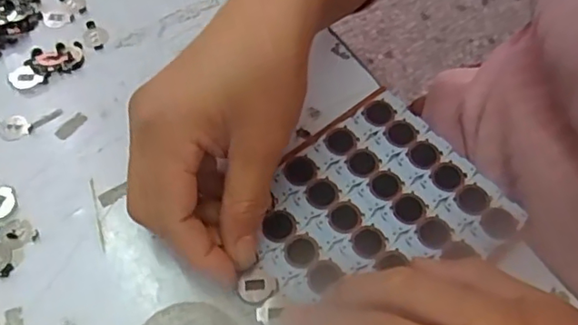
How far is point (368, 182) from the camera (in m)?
0.303
